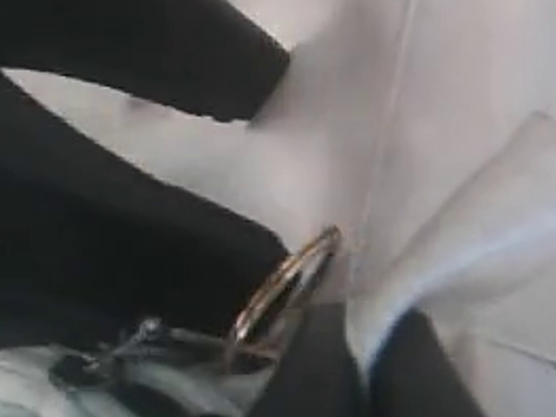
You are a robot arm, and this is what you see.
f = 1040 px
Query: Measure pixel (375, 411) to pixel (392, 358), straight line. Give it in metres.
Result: 0.007
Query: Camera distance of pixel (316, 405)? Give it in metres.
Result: 0.094
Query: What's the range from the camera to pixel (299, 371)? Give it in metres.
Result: 0.100
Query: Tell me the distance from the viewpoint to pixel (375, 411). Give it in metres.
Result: 0.098
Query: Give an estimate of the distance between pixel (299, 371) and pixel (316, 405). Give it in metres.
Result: 0.007
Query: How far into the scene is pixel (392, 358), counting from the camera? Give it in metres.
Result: 0.103
